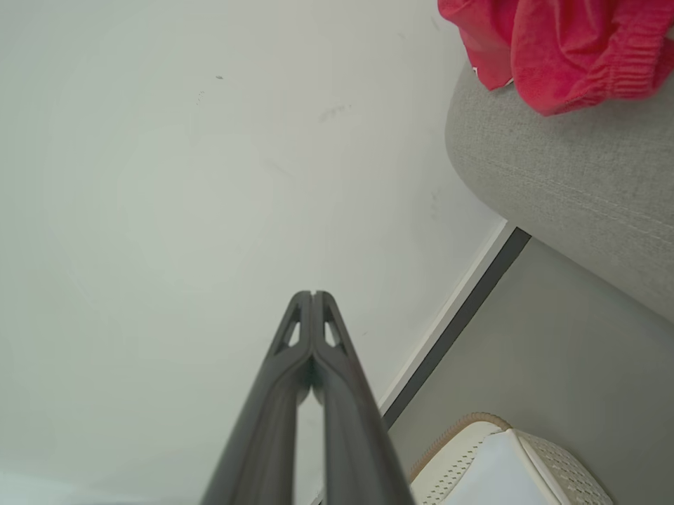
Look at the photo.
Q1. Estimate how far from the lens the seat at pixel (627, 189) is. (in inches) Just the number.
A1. 7.7

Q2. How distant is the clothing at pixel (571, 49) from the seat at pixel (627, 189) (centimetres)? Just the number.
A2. 8.1

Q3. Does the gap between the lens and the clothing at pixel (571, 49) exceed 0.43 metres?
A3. no

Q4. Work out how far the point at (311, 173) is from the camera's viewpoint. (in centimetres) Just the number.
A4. 55.3

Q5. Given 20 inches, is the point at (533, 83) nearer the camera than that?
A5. yes

